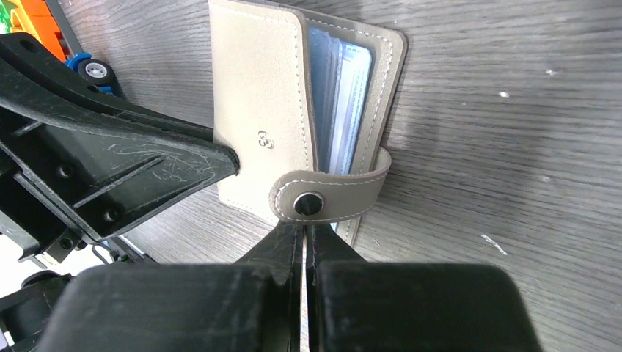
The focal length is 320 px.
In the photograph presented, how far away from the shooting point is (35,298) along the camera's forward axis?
35.2 centimetres

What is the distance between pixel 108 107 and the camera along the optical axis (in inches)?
6.17

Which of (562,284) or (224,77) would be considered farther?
(224,77)

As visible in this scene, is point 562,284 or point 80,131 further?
point 80,131

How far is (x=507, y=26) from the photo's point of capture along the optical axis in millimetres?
86

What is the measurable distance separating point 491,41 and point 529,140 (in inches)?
1.21

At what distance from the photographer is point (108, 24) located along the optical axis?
0.246 metres

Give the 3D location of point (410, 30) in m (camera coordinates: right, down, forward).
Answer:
(0.032, -0.048, 0.102)

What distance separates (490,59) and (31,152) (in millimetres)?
185

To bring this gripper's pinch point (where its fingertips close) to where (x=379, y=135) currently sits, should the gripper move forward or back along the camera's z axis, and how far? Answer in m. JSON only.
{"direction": "back", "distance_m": 0.030}

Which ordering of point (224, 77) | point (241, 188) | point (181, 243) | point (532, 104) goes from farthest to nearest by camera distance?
point (181, 243) → point (241, 188) → point (224, 77) → point (532, 104)

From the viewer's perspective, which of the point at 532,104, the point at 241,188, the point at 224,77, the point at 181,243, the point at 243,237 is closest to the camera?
the point at 532,104

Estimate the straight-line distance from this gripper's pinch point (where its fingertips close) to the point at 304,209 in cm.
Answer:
4.3

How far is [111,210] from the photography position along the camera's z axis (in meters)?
0.166

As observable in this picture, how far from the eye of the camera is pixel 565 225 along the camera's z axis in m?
0.093

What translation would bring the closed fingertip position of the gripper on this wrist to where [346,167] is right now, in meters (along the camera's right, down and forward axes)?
(0.017, -0.021, -0.019)

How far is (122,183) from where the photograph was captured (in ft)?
0.530

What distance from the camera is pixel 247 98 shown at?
0.447 ft

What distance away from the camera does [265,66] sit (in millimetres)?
122

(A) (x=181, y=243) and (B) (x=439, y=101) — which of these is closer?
(B) (x=439, y=101)

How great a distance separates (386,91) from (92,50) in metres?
0.301

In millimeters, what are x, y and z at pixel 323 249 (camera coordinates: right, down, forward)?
(3, 21, 91)

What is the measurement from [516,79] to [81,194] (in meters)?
0.187

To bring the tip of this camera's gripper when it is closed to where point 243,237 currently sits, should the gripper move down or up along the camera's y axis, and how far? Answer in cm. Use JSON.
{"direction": "down", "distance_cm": 2.6}

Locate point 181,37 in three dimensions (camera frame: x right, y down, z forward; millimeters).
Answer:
(-78, -83, 188)

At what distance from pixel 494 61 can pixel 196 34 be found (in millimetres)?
153

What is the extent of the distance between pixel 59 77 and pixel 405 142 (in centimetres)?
16.6
